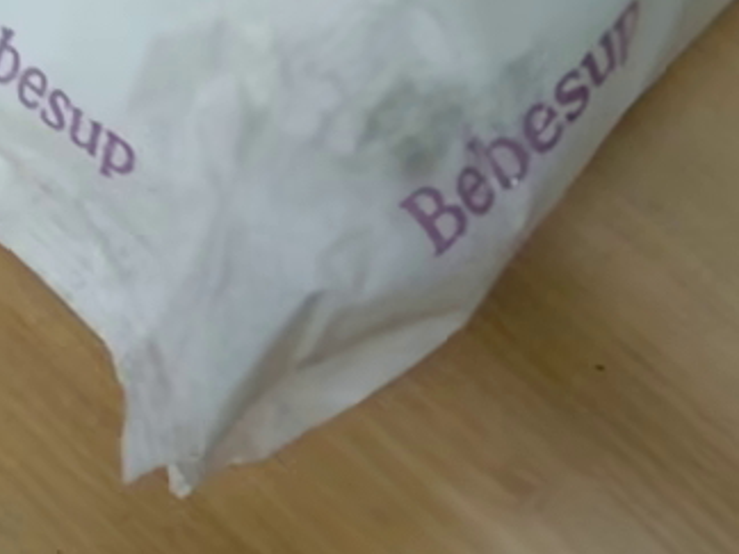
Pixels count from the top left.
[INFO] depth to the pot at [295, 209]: pot not found
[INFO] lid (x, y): not in view
